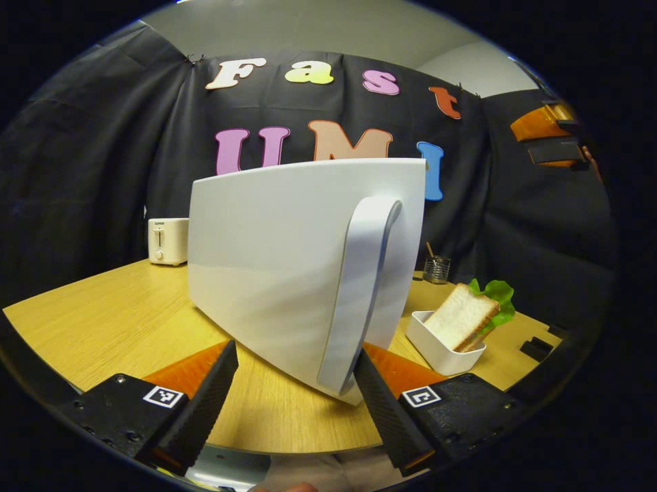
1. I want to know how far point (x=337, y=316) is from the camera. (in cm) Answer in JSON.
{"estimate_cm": 12.2}
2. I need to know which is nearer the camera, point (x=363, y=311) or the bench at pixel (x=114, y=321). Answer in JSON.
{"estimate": "point (x=363, y=311)"}
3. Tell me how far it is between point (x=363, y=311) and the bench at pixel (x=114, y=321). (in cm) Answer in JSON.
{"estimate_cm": 36.1}
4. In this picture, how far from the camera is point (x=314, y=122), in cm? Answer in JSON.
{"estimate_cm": 72.8}
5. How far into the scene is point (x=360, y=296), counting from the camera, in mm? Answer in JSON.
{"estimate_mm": 115}
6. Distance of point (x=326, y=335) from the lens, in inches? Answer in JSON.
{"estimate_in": 6.1}
